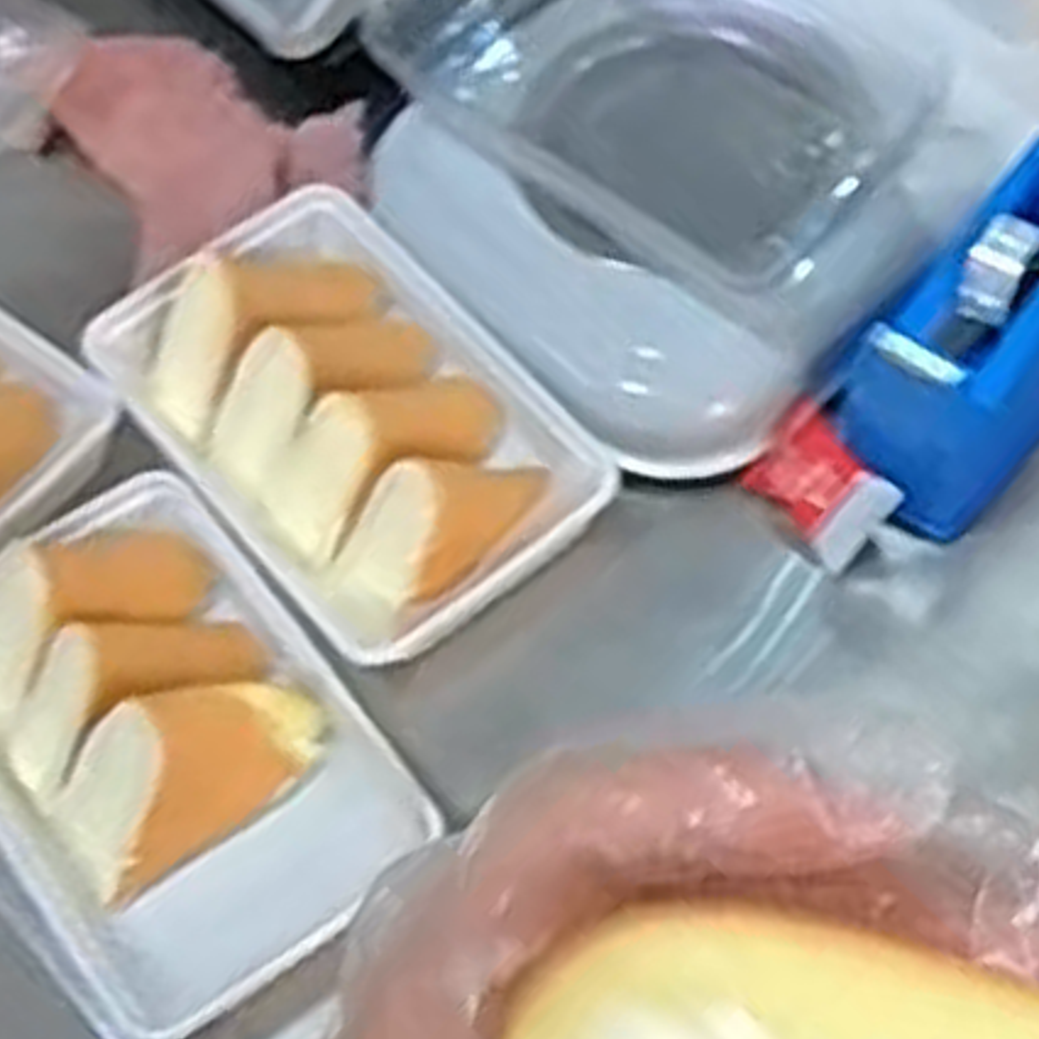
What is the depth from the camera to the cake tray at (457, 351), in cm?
71.4
